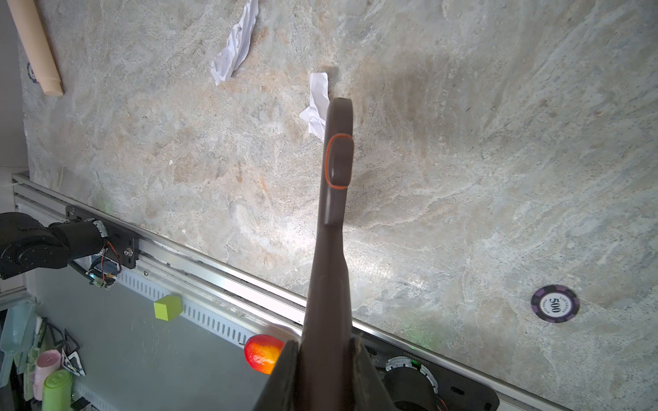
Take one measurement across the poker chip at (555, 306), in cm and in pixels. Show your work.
Real size ≈ 4.0 cm
Edge pixels: (555, 284), (555, 322)
Apparent size = 322 − 284 = 38 px
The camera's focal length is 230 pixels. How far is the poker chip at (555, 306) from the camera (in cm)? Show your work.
Distance = focal length × real size ÷ apparent size = 230 × 4.0 ÷ 38 = 24.2 cm
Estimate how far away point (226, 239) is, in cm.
38.0
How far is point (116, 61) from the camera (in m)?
0.39
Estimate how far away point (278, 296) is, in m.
0.36
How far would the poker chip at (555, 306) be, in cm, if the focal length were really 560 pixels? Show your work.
Distance = focal length × real size ÷ apparent size = 560 × 4.0 ÷ 38 = 58.9 cm
